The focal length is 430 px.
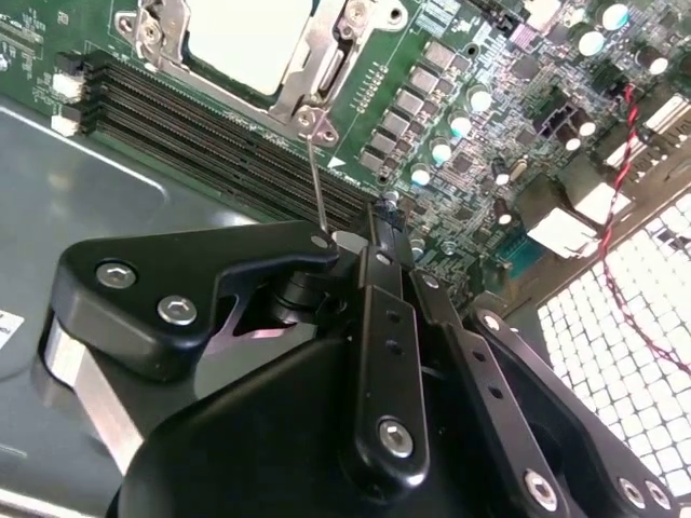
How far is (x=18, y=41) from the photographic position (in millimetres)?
185

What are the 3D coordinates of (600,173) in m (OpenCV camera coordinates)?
(0.100, -0.033, 0.165)

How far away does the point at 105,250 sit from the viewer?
7.6 centimetres

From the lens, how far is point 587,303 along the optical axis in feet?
0.551

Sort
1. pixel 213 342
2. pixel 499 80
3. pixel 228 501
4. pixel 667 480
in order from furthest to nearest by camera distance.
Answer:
pixel 499 80, pixel 667 480, pixel 213 342, pixel 228 501

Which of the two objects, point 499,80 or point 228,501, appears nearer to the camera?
point 228,501

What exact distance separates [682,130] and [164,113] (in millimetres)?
212

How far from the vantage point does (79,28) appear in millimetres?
178

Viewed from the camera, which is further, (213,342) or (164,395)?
(213,342)

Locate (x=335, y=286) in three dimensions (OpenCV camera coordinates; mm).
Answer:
(-2, 8, 113)

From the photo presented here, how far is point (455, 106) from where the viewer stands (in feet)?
0.578

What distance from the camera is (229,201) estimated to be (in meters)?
0.223

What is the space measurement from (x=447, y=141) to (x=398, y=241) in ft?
0.210

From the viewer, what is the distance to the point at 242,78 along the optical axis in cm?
17.3

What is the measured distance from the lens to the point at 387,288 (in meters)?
0.109

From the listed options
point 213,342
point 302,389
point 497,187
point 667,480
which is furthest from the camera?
point 497,187

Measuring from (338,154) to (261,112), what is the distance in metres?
0.039

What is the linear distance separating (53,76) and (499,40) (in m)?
0.194

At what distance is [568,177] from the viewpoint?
18.0cm

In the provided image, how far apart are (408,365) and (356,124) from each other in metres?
0.133

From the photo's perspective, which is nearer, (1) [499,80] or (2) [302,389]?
(2) [302,389]

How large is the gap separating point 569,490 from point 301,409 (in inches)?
2.28

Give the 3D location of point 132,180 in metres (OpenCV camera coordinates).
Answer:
(-0.105, -0.038, 0.210)
